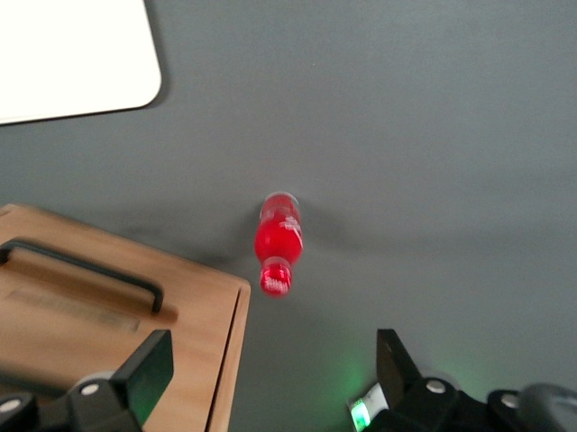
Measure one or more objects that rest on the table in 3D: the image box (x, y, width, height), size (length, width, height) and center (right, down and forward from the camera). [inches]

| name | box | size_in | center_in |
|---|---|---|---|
| red bottle | [254, 192, 49, 105] | [1.8, 1.7, 6.6] | [-0.4, 0.7, 14.9] |

